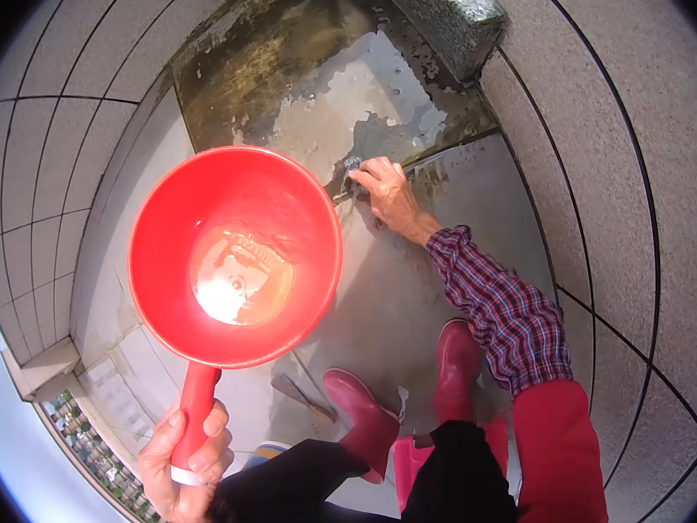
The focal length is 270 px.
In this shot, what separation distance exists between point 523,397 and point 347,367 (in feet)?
1.395

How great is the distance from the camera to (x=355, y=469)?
0.369 meters

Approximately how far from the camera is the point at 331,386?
0.539m

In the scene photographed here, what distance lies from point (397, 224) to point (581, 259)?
296mm

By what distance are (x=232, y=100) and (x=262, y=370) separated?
2.090 feet

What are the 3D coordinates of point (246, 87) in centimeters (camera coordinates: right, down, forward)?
(-21.5, -36.3, 44.8)

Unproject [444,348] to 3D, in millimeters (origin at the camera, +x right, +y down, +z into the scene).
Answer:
(181, 164, 467)

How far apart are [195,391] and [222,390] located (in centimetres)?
59.8

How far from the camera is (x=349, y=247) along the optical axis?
50.0 centimetres

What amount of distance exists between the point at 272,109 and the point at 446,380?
2.017ft

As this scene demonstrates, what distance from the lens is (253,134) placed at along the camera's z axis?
1.558 feet

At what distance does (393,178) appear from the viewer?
1.225ft

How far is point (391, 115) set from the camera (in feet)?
1.370

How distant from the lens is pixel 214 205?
0.939ft

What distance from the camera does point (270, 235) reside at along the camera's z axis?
0.322 m

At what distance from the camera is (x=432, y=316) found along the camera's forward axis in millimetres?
490

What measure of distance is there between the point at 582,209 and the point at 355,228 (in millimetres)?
378

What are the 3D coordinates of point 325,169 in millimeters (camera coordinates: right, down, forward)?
(-43, -168, 469)
